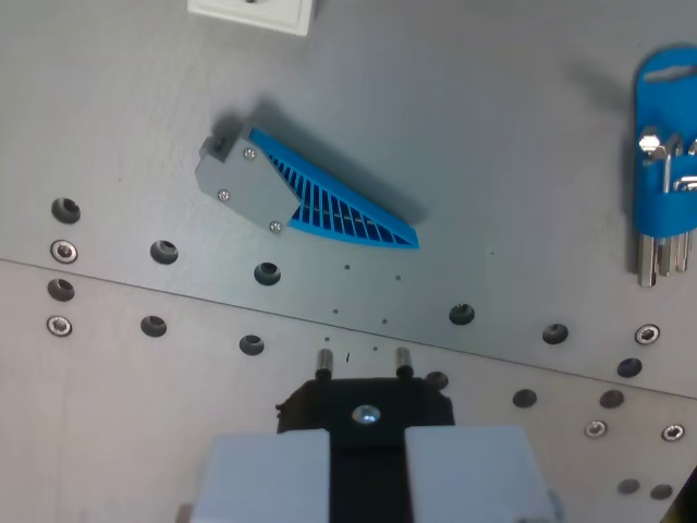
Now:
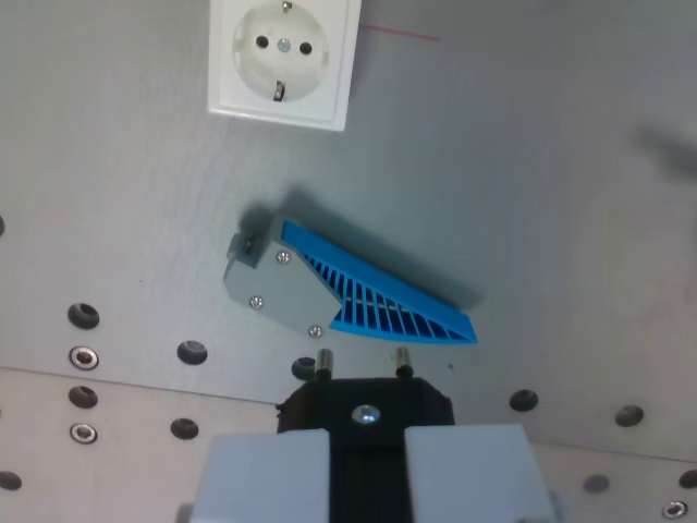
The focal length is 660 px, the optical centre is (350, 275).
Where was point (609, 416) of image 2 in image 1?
[537, 334]
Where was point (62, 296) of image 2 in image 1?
[47, 190]
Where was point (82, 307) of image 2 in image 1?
[64, 202]
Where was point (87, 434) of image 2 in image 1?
[63, 327]
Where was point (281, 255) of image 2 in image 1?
[248, 152]
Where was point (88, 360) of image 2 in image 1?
[68, 254]
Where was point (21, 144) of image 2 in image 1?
[18, 41]
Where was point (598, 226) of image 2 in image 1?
[531, 150]
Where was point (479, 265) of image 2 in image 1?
[426, 182]
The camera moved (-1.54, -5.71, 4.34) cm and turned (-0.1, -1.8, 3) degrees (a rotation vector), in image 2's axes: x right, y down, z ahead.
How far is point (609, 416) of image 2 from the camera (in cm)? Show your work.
Match in image 1: (537, 334)
Lens distortion: small
Without the rotation = (537, 334) rotated by (0.1, 1.8, -3) degrees = (562, 323)
Shift in y = 323 - 416 = -93 px
Pixels from centre = 323 - 275 = 48 px
Depth = (focal length × move down - pixels from centre × move ahead) / shift = (660 × (-5.71) - 48 × 4.34) / (-93) = (-3768.6 - 208.32) / (-93) = -3976.92 / (-93) = 42.8 cm
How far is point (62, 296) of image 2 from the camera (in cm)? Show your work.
Match in image 1: (47, 190)
Lens distortion: small
Without the rotation = (47, 190) rotated by (0.1, 1.8, -3) degrees = (68, 205)
Shift in y = 205 - 296 = -91 px
Pixels from centre = 205 - 275 = -70 px
Depth = (focal length × move down - pixels from centre × move ahead) / shift = (660 × (-5.71) - (-70) × 4.34) / (-91) = (-3768.6 - (-303.8)) / (-91) = -3464.8 / (-91) = 38.1 cm
